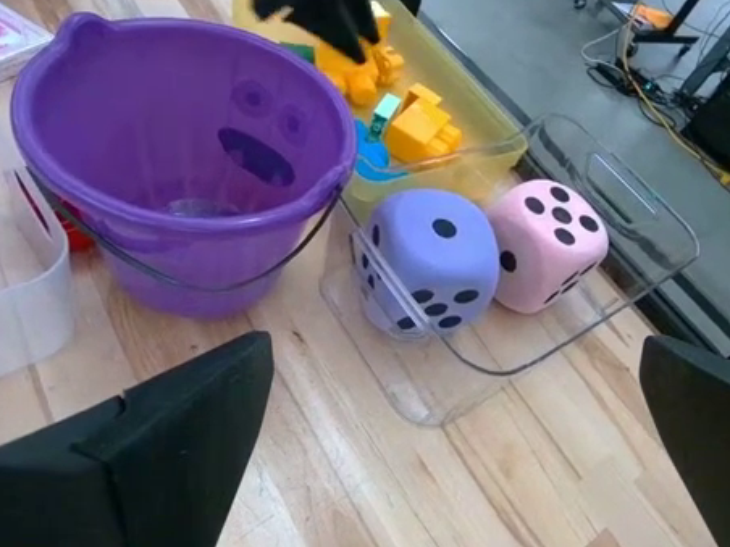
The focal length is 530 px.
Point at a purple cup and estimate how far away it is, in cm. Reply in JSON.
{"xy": [181, 126], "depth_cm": 35.3}
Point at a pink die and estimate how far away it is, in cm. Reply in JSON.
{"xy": [548, 225], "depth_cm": 39.0}
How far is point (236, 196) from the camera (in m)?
0.391
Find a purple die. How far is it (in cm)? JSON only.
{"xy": [430, 231], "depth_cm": 34.5}
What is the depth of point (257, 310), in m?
0.366
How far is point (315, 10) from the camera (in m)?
0.437
